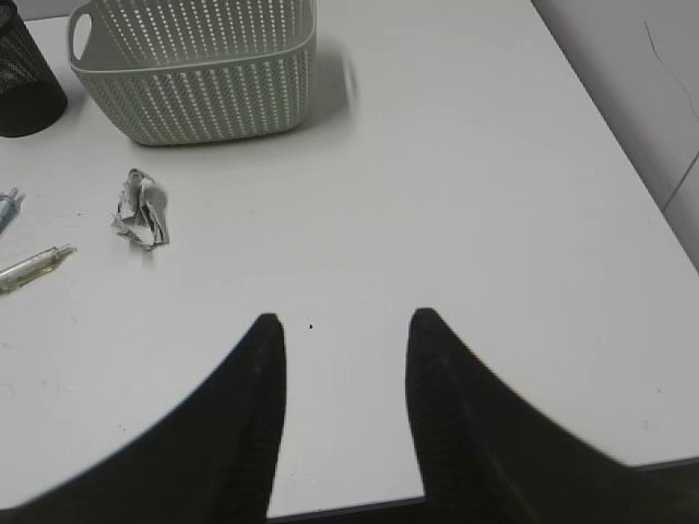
The z-distance from the camera to the point at (76, 311) is 15.4 inches.
Measured from the camera, the point at (580, 67) is 21.7 inches away.
The image puts the point at (18, 239) at a depth of 17.2 inches.
The point at (553, 435) lies at roughly 2.9 inches from the camera.
